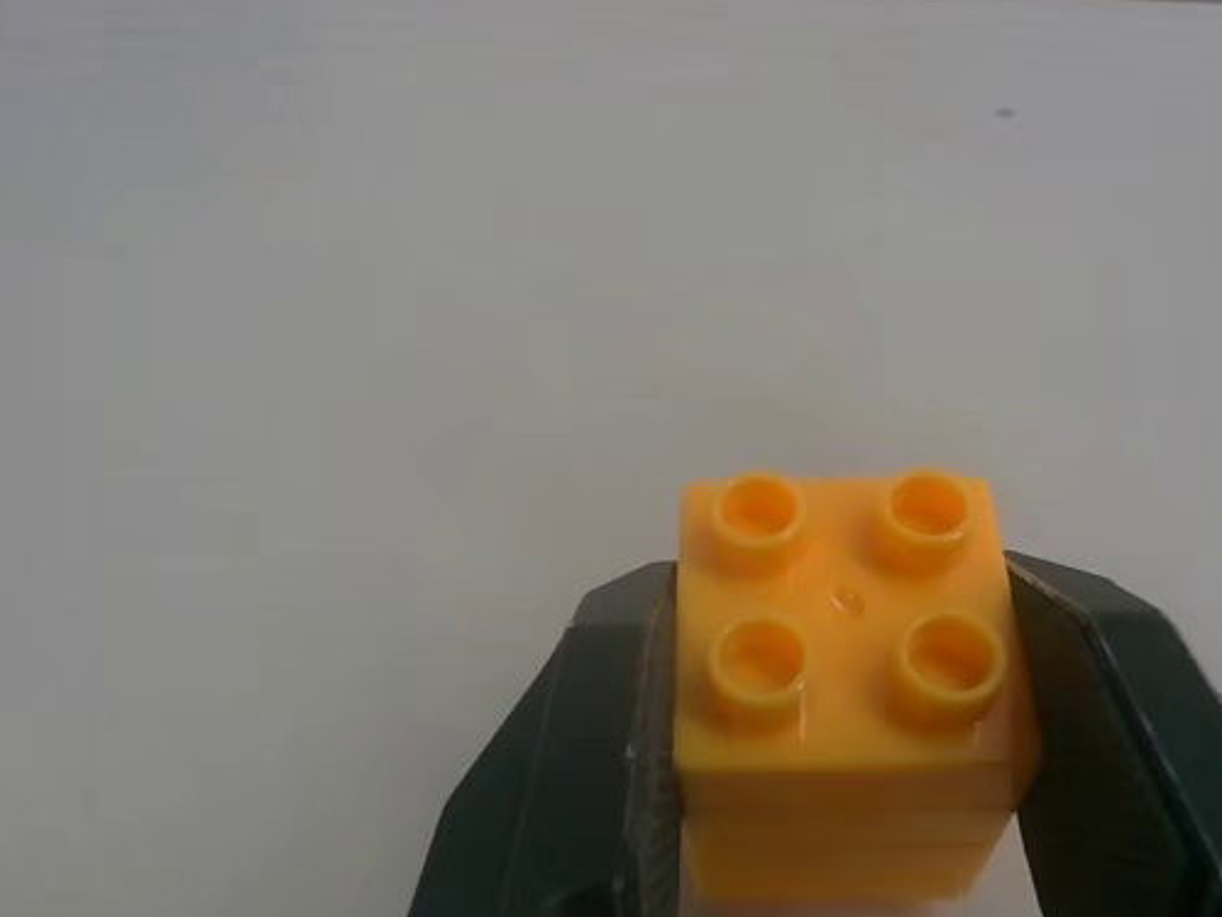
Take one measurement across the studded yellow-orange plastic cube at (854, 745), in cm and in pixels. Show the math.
Physical span ≈ 4.2 cm
Endpoints: (851, 481), (857, 904)
Apparent span = √((857 - 851)² + (904 - 481)²) = 423 px
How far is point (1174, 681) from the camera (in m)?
0.067
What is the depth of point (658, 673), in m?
0.077
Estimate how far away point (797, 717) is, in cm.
8.1
